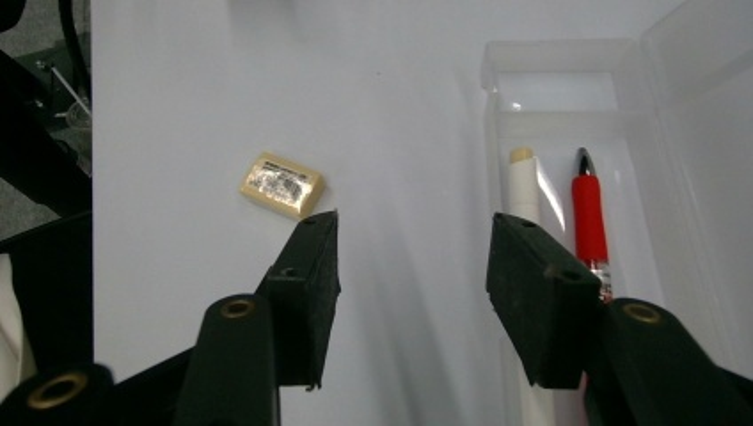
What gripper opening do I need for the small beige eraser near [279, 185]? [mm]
Best guess: 23mm.
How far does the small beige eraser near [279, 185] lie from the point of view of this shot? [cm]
Depth: 17.6cm.
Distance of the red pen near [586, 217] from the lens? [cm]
Its depth is about 16.1cm.
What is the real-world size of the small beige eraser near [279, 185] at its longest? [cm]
About 3.5cm, I think.
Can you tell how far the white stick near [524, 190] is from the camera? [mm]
It's about 165mm away.
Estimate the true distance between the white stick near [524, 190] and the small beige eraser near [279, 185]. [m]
Approximately 0.108m.
